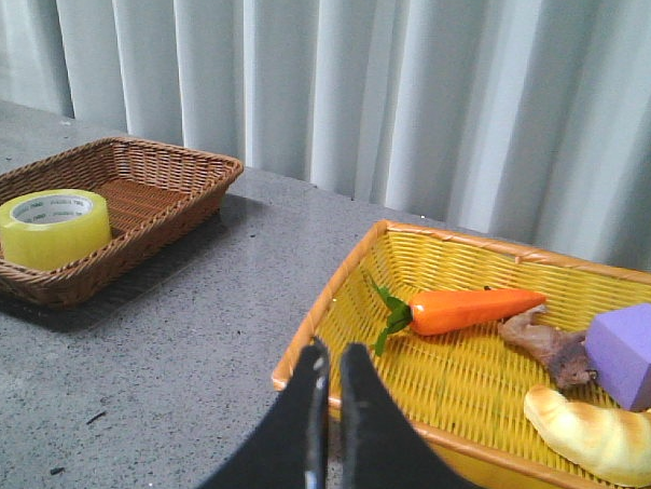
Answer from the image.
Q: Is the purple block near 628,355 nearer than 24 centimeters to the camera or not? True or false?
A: False.
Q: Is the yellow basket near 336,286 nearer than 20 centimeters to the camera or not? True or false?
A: False.
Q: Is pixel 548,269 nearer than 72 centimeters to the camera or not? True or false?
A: True.
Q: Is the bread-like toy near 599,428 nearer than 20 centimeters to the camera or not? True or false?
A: False.
